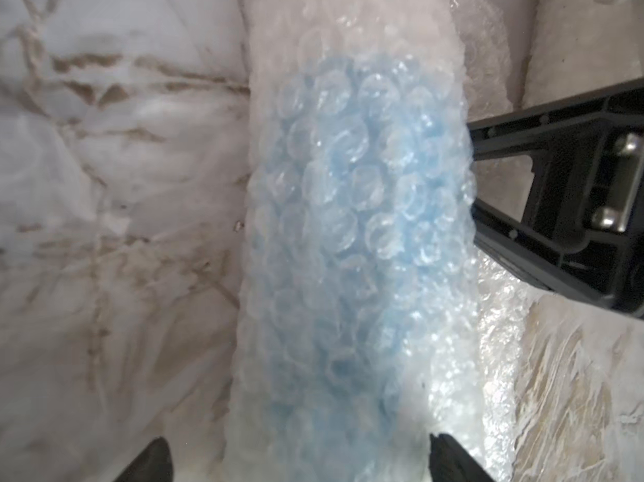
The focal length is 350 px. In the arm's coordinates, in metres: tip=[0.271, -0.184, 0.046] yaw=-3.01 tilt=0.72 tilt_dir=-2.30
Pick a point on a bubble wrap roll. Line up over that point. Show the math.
Bubble wrap roll: at (358, 372)
Spot straight below the gripper: (308, 445)
Gap right in the picture ≈ 0.006 m
Gap up in the picture ≈ 0.021 m
Picture right, in the arm's axes = (cos(yaw), sin(yaw)) = (cos(-3.01), sin(-3.01)) = (-0.991, -0.131)
Picture up, in the arm's axes = (-sin(yaw), cos(yaw)) = (0.131, -0.991)
Move = gap right × picture right + gap up × picture up = 0.006 × (-0.991, -0.131) + 0.021 × (0.131, -0.991) = (-0.003, -0.022) m
New position = tip + move = (0.271, -0.184) + (-0.003, -0.022) = (0.268, -0.206) m
Distance to move = √((-0.003)² + (-0.022)²) = 0.022 m
Already lined up (within 0.02 m)? 0.022 ≥ 0.02, so no
